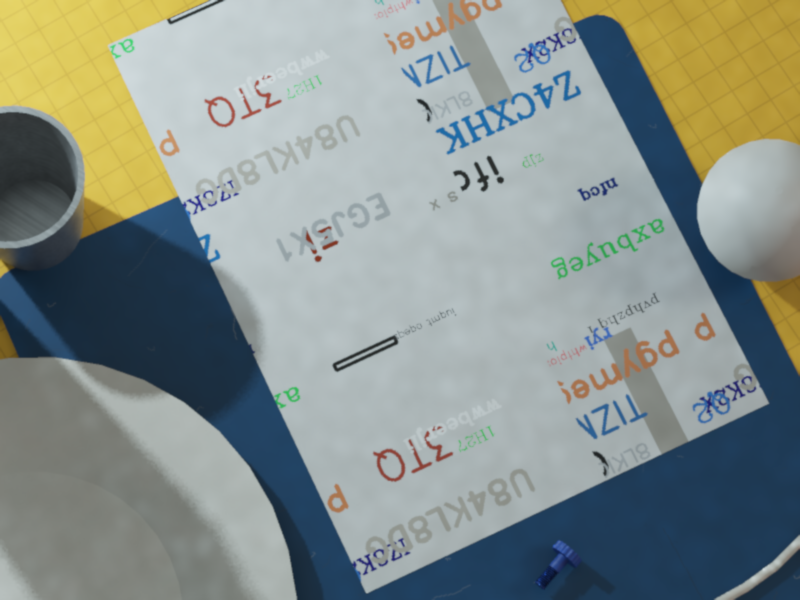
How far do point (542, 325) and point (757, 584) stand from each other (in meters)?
0.158

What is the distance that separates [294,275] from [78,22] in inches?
6.58

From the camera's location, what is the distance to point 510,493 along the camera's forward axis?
1.245 metres

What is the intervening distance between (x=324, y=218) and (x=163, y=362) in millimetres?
104

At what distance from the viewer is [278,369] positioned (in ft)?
4.133

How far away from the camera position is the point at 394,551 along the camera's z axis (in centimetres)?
123.9

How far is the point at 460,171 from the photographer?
4.210 feet

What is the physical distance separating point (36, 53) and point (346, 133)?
15.7 centimetres

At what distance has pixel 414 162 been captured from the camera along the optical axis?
1.284 metres

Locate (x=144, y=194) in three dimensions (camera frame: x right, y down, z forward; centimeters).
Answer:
(-12.3, -5.1, 128.2)

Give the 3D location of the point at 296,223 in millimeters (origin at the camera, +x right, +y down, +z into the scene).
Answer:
(-50, -37, 1277)

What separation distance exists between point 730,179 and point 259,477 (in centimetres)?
25.9

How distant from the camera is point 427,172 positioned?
1.283 meters

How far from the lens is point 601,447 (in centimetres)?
125.0

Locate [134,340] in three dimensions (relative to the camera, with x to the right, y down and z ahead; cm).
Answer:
(-12.6, 1.9, 126.4)

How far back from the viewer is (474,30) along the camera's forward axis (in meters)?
1.300

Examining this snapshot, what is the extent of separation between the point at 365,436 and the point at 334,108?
0.534ft

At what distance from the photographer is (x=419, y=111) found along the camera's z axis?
129.0 cm
